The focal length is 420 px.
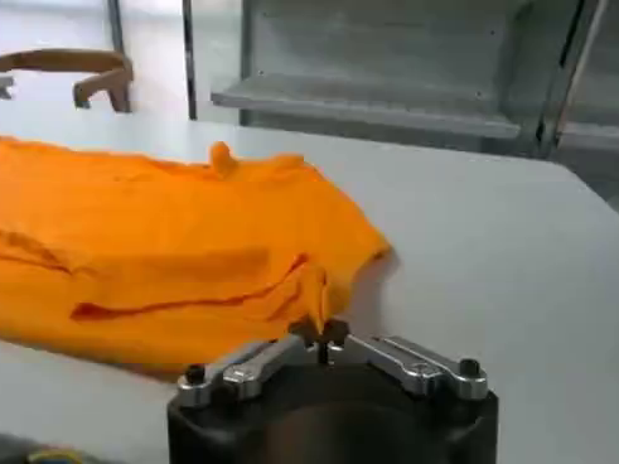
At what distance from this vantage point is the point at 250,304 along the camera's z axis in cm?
27.5

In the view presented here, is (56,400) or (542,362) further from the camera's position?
(542,362)

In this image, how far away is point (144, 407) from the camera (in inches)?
8.55

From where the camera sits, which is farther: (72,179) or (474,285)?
(72,179)

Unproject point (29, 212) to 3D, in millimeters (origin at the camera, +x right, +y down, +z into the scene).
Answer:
(-255, -18, 376)

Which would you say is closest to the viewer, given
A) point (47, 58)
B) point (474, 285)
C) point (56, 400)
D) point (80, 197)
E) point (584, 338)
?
point (56, 400)

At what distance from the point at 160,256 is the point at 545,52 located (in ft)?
3.769

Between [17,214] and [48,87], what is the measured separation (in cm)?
206.6

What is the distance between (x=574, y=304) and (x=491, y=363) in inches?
4.54

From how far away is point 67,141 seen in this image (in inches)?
23.54

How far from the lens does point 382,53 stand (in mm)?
1463

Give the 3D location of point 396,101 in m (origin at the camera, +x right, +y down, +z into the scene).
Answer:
(0.270, -0.404, 1.304)

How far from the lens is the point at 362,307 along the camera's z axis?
11.98 inches

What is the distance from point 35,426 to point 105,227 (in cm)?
18.9

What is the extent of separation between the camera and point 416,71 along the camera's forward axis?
1467mm

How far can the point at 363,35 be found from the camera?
1451 millimetres

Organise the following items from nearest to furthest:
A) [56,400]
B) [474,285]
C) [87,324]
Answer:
[56,400] → [87,324] → [474,285]

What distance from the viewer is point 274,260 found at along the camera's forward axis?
12.71 inches

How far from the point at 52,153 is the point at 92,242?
239 millimetres

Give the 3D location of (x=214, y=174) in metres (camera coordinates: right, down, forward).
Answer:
(-0.108, -0.065, 0.478)

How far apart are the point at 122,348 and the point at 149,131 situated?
49.8cm

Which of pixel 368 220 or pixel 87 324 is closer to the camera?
pixel 87 324

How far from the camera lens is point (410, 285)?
1.098 ft
